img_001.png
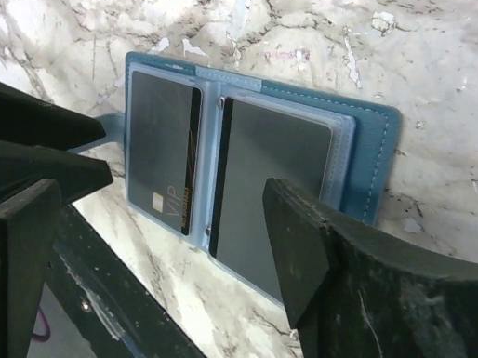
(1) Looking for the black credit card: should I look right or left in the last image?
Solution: left
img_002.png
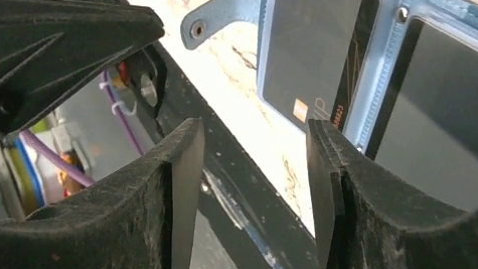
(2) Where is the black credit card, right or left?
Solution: right
